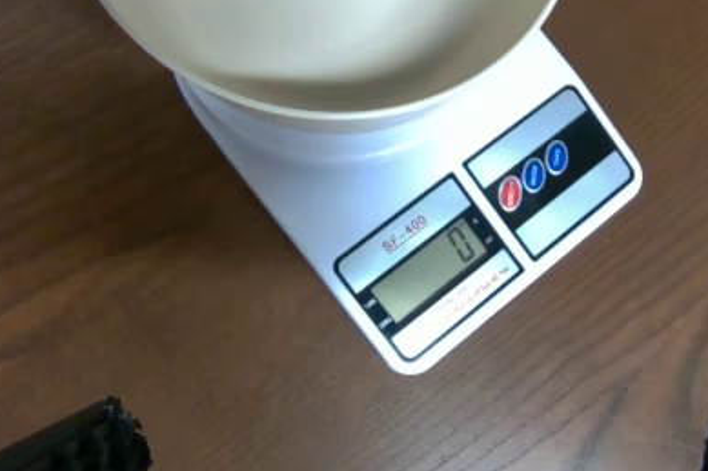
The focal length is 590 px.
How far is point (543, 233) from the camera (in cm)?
27.2
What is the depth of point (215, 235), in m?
0.267
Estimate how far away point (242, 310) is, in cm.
26.3
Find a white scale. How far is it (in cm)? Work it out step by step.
Pixel: (434, 208)
Endpoints: (288, 236), (544, 38)
Apparent span = √((544 − 288)² + (236 − 38)²) = 324 px
Physical span ≈ 15.1 cm
Distance from the camera = focal length × physical span / apparent span = 590 × 15.1 / 324 = 27.5 cm
